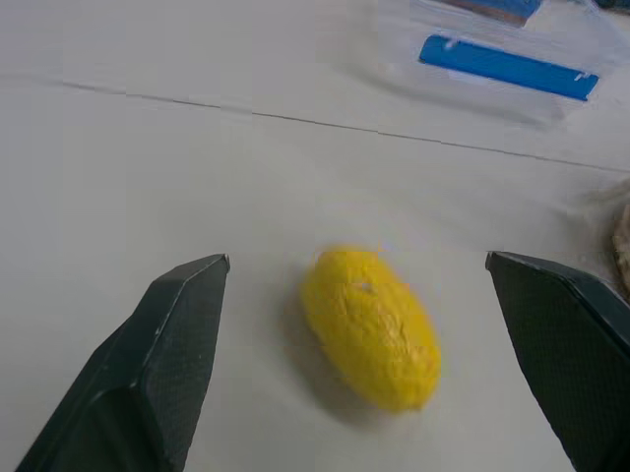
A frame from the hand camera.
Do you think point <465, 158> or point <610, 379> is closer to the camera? point <610, 379>
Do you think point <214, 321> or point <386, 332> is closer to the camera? point <214, 321>
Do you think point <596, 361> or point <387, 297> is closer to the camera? point <596, 361>
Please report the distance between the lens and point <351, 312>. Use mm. about 148 millimeters
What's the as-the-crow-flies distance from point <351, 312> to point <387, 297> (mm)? about 15 millimeters
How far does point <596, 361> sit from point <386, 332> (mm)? about 83 millimeters
